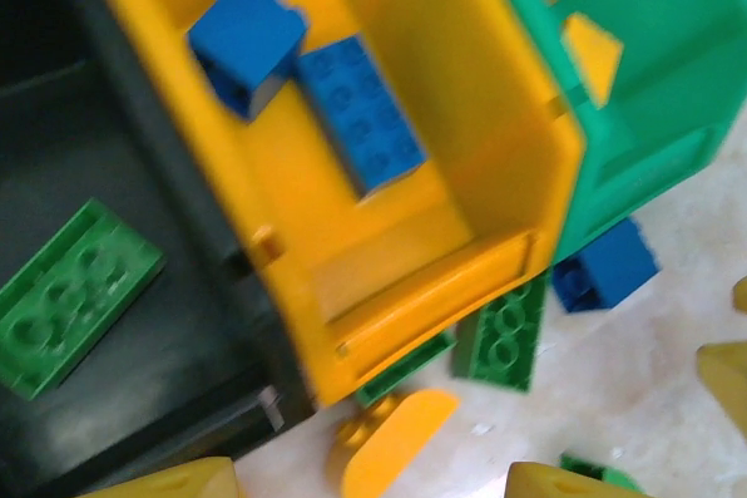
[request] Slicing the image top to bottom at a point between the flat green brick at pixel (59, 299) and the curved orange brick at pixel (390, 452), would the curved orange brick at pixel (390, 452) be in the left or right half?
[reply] Right
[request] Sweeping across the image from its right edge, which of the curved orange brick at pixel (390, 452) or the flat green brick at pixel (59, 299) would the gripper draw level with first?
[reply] The curved orange brick
